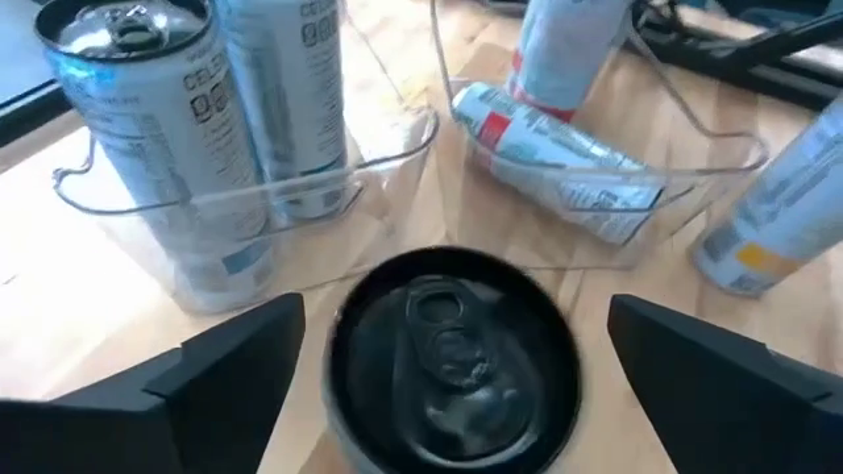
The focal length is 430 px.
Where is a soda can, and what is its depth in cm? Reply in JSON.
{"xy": [572, 26], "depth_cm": 29.6}
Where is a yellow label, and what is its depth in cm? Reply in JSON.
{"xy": [761, 261], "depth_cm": 27.0}
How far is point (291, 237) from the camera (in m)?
0.294
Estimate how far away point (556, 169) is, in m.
0.287
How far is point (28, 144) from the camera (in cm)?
31.8
